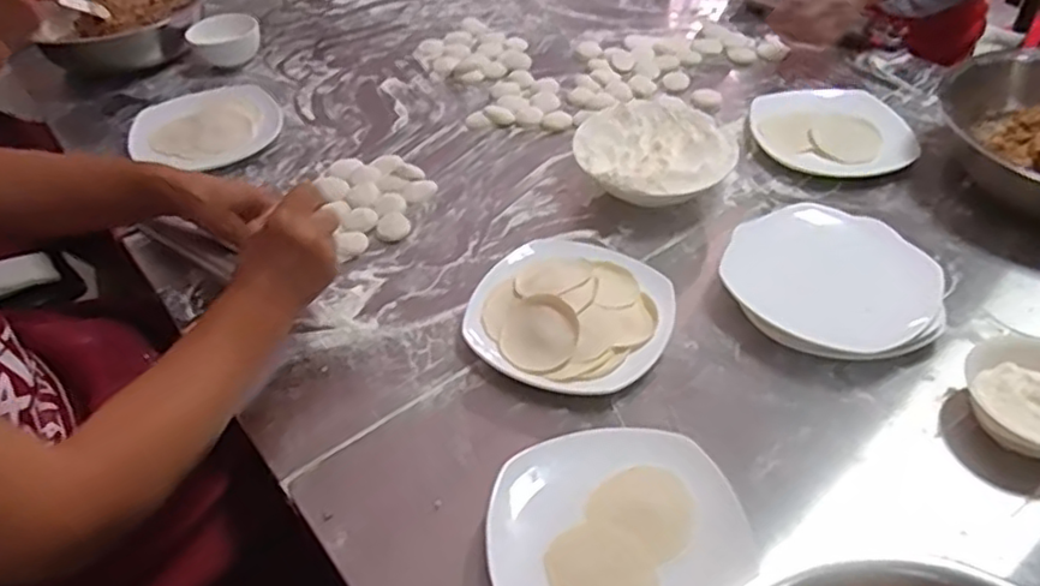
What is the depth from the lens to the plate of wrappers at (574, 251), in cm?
69.2
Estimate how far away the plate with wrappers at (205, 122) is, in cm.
95.6
